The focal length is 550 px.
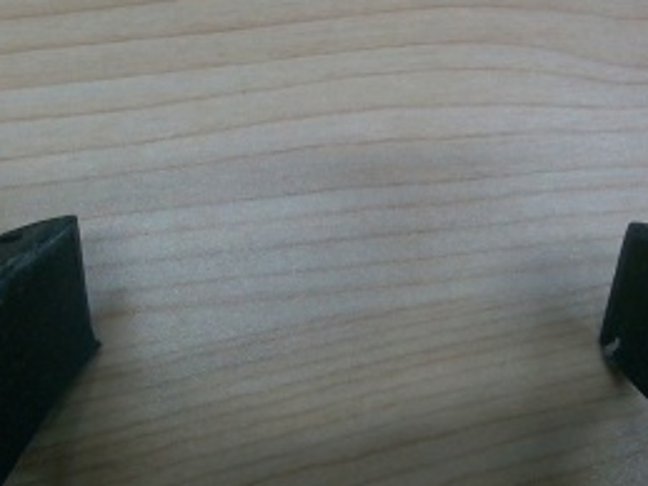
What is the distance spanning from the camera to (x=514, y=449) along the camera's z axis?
0.302 feet

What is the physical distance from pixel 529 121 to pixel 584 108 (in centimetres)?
1.3

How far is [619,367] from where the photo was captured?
9.6 cm

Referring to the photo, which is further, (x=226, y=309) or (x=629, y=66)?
(x=629, y=66)

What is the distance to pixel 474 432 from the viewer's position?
93 millimetres

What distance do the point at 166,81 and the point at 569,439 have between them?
0.105m

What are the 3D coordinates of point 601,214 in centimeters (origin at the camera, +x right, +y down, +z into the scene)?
(5.5, -0.6, 11.0)

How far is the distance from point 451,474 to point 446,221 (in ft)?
0.149

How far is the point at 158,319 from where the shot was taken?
0.097 meters

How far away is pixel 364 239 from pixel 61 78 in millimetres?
76

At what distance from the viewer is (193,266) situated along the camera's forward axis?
0.332ft

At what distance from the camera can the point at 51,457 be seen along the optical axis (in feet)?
0.285

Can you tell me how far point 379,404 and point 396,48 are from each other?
0.258 feet

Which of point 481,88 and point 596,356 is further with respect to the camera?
point 481,88

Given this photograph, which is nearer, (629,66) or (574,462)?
(574,462)

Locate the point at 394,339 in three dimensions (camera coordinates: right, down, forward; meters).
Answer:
(0.012, 0.017, 0.098)

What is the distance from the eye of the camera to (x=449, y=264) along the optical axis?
0.342ft

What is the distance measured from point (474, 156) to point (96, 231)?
0.254 feet

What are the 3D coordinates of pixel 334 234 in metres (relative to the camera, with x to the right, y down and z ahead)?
(0.002, -0.002, 0.105)

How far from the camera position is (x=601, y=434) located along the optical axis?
9.4 centimetres

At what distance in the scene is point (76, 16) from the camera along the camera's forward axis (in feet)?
0.406
